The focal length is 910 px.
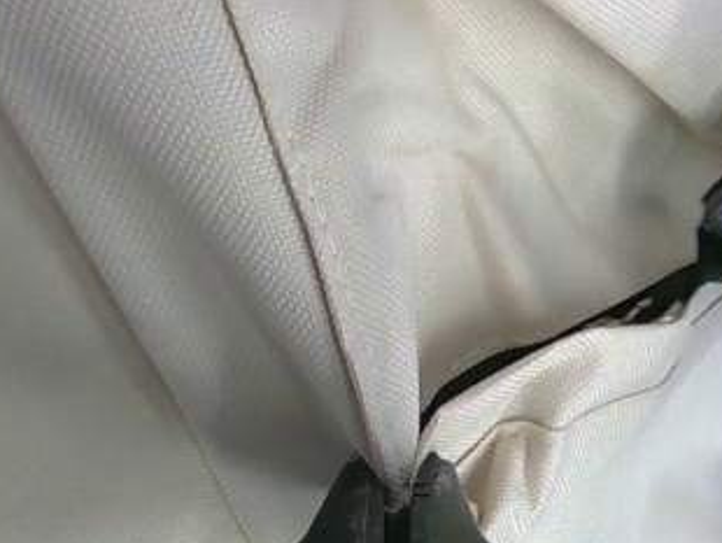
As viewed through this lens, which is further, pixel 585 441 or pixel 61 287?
pixel 585 441

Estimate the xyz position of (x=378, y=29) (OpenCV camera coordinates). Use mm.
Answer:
(3, -44, 173)

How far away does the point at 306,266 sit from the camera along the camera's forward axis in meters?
0.14

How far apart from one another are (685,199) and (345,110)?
3.79 inches

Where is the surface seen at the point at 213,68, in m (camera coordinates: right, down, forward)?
(-0.020, -0.027, 0.128)

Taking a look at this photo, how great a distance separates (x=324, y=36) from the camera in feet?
0.52

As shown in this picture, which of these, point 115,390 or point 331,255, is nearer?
point 331,255

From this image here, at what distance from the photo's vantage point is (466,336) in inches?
7.92

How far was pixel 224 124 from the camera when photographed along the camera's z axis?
0.426ft

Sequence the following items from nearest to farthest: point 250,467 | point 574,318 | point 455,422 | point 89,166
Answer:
point 89,166 → point 250,467 → point 455,422 → point 574,318

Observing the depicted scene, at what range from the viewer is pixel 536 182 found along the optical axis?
204mm

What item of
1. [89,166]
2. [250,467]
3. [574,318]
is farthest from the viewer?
[574,318]

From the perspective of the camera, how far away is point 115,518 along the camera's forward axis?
0.17 metres

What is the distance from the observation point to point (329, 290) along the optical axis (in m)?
0.14

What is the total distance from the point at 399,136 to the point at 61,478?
0.299ft

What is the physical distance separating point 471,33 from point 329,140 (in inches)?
2.27

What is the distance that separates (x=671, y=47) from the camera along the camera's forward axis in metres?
0.18

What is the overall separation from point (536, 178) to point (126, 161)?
10.2 cm

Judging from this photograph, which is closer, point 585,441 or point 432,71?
point 432,71

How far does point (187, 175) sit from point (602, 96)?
104 millimetres

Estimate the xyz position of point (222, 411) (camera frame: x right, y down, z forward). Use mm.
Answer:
(-24, 24, 155)

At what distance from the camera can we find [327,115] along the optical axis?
0.15m

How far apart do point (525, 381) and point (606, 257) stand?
0.132 feet
